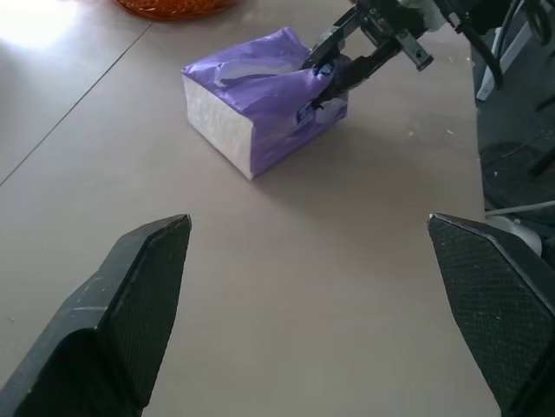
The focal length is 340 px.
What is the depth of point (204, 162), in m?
0.270
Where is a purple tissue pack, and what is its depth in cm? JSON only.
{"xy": [249, 95], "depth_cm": 24.3}
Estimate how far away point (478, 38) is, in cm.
24.5
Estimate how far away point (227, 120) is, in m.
0.252
